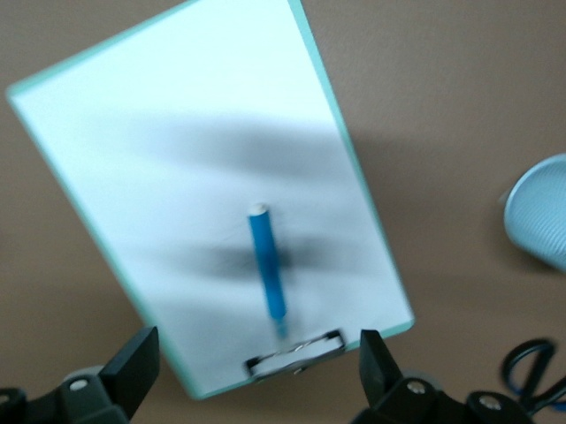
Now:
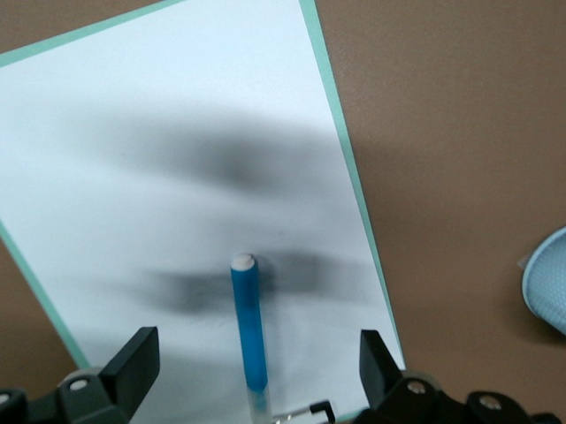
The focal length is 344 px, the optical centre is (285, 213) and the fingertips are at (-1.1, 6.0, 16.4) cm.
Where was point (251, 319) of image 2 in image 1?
[270, 266]
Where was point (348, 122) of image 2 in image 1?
[346, 117]
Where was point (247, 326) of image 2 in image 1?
[267, 273]
